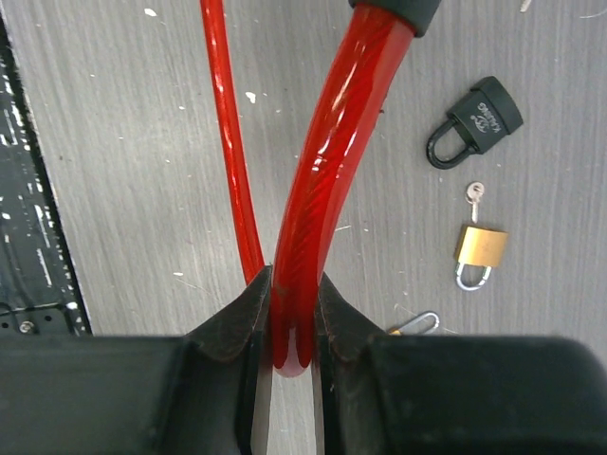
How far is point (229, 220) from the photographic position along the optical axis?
36.4cm

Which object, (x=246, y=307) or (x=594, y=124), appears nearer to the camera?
(x=246, y=307)

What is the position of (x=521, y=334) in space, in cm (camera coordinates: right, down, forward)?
(26.5, 12.2, 44.0)

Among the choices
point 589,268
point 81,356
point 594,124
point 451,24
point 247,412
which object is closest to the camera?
point 81,356

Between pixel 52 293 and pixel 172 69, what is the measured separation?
0.24 metres

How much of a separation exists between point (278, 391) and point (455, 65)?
0.39 m

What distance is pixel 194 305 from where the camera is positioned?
1.255ft

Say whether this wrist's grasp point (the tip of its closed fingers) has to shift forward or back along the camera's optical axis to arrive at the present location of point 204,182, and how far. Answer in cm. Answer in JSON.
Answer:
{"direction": "forward", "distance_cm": 20.3}

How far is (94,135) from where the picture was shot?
0.33 m

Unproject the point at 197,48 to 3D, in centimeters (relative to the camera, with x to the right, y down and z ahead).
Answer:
(-8.8, -16.0, 32.3)

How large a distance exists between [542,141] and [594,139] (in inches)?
2.29

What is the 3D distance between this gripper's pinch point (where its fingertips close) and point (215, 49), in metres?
0.18

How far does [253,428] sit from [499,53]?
15.95 inches

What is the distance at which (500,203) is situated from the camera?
393 mm

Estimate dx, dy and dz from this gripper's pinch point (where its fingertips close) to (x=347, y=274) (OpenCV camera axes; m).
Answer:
(0.054, 0.027, 0.244)

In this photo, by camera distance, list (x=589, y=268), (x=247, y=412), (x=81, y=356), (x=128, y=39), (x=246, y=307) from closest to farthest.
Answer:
1. (x=81, y=356)
2. (x=247, y=412)
3. (x=246, y=307)
4. (x=128, y=39)
5. (x=589, y=268)

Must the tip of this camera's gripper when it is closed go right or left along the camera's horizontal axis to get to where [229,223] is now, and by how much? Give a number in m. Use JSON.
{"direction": "left", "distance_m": 0.066}

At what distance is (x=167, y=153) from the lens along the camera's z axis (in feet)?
1.12

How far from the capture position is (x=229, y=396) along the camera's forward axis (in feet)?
0.17

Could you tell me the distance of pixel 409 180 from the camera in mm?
375

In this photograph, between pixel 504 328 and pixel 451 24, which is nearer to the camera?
pixel 451 24

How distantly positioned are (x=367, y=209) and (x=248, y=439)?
32.2cm

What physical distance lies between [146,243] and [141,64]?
0.16 meters

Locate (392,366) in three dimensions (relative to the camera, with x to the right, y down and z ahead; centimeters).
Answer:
(0.9, 1.2, 3.4)

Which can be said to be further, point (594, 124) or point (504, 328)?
point (504, 328)

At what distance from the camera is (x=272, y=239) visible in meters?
0.38

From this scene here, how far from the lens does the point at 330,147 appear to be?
89 mm
